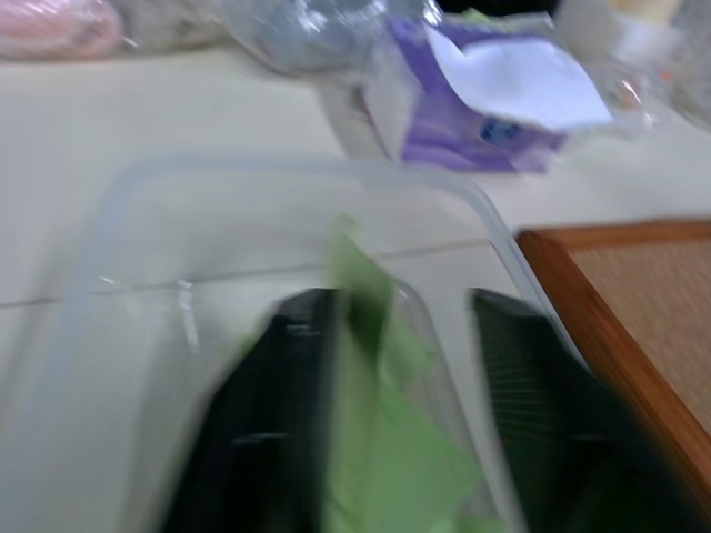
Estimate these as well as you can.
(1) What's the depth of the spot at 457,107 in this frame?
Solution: The depth is 0.259 meters.
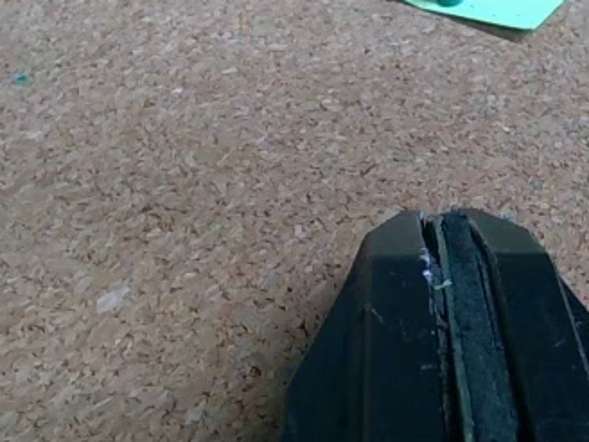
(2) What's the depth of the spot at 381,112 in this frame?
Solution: The depth is 0.143 meters.
